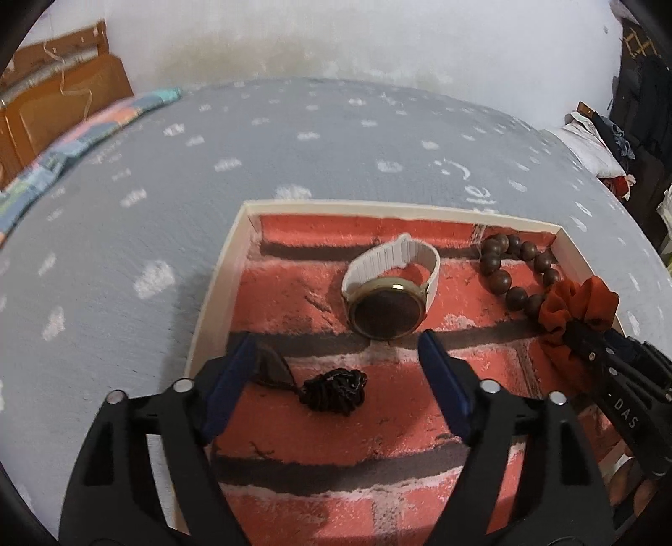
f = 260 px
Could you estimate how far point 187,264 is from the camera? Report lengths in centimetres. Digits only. 18.8
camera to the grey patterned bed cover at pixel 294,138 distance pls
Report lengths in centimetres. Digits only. 38.1
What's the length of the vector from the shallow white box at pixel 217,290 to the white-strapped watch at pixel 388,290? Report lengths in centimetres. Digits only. 9.7
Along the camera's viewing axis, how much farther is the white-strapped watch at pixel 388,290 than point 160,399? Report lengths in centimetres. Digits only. 7.1
